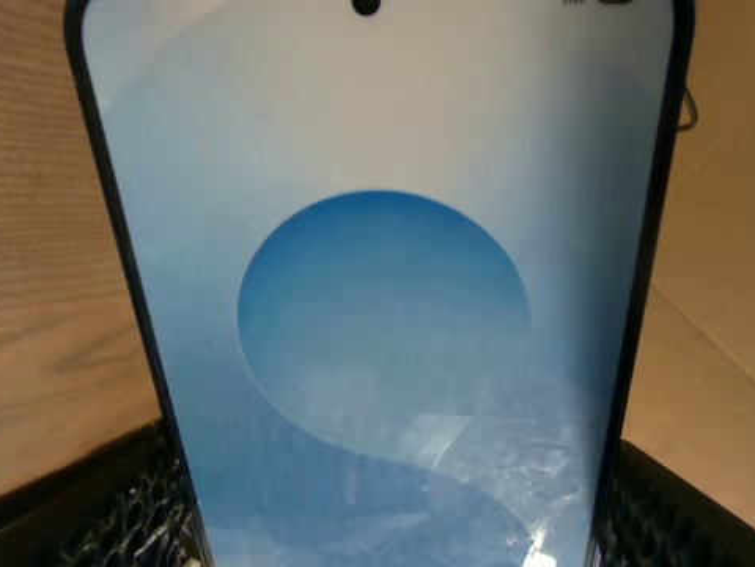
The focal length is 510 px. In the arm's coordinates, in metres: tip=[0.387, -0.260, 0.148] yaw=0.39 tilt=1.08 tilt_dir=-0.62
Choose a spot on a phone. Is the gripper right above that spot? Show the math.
Phone: pixel (384, 163)
Spot straight below the gripper: (391, 465)
Offset right in the picture ≈ 0.029 m
Offset up in the picture ≈ 0.037 m
Picture right, in the arm's axes = (cos(yaw), sin(yaw)) = (cos(0.39), sin(0.39)) = (0.925, 0.380)
Picture up, in the arm's axes = (-sin(yaw), cos(yaw)) = (-0.380, 0.925)
Move = offset right × picture right + offset up × picture up = 0.029 × (0.925, 0.380) + 0.037 × (-0.380, 0.925) = (0.013, 0.045) m
New position = tip + move = (0.387, -0.260) + (0.013, 0.045) = (0.400, -0.215) m
Length of the move = √(0.013² + 0.045²) = 0.047 m
Lined up (within 0.02 m)? 0.047 ≥ 0.02, so no
